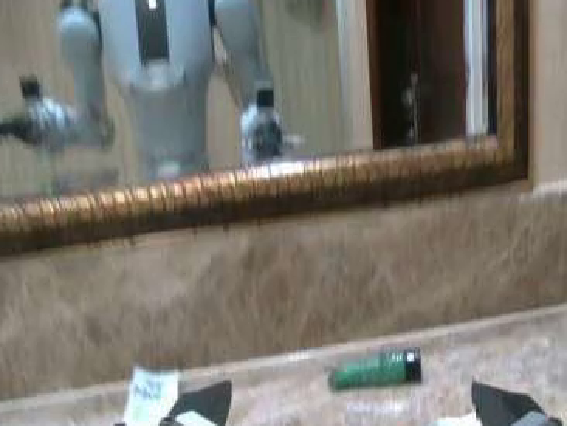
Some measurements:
Compare the depth of the point at (521,61) and the point at (72,129); which is closer to the camera?
Answer: The point at (521,61)
Give me the depth of the green tube at pixel (375,371). In cm, please.
Answer: 53.6 centimeters
What's the length of the vector from the green tube at pixel (375,371) to the point at (406,70)? In cm, please.
Answer: 137.7 centimeters
Okay, the point at (406,70) versus the point at (76,216): which one's closer to the camera?
Answer: The point at (76,216)
what depth is the point at (402,326) at
In cm, please.
Answer: 63.1 centimeters
